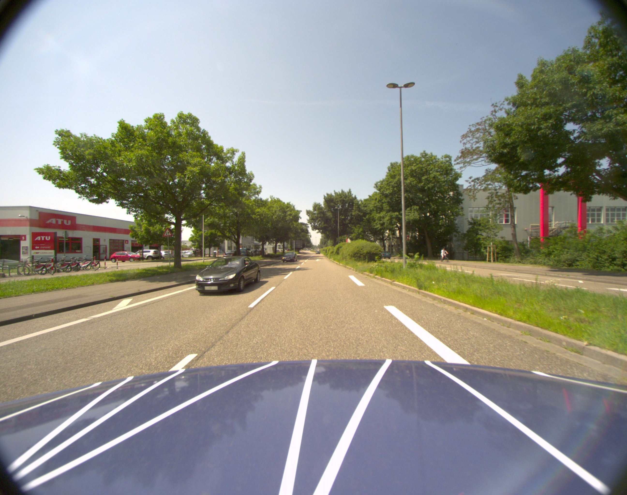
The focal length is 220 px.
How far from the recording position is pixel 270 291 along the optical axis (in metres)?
9.19

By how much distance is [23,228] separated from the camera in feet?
89.4

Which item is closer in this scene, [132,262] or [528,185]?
[528,185]

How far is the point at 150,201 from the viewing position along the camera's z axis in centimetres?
1435

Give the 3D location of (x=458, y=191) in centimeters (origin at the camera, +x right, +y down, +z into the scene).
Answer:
(2441, -993, 3750)

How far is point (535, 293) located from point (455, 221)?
3091cm

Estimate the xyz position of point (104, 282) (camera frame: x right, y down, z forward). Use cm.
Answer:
(-1014, 156, 1062)

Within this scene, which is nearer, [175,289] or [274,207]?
[175,289]

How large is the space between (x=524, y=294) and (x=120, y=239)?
5235 cm

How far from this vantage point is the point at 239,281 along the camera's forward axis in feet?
27.3

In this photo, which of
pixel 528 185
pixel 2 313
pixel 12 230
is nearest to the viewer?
pixel 2 313

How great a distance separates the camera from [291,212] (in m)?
36.3

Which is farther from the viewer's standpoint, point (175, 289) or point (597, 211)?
point (597, 211)

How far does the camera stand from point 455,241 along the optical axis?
40.0 meters

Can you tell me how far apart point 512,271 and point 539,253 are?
1870 centimetres

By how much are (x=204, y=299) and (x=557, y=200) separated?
58.7 m

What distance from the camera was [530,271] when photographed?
15.6m

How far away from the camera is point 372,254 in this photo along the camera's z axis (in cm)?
1775

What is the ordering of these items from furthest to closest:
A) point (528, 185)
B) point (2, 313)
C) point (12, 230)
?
point (12, 230) → point (528, 185) → point (2, 313)

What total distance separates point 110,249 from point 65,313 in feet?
137

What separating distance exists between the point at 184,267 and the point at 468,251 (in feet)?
133

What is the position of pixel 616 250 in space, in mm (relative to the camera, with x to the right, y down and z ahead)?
(25311, 19, 18481)

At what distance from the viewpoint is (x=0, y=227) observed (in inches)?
1075
